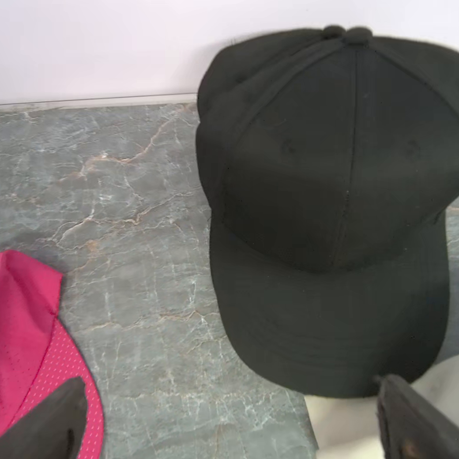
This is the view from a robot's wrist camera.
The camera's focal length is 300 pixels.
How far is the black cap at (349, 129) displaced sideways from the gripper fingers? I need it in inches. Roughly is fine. 3 in right
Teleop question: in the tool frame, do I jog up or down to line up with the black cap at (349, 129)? Up
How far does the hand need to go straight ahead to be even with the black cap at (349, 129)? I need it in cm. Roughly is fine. Around 11 cm
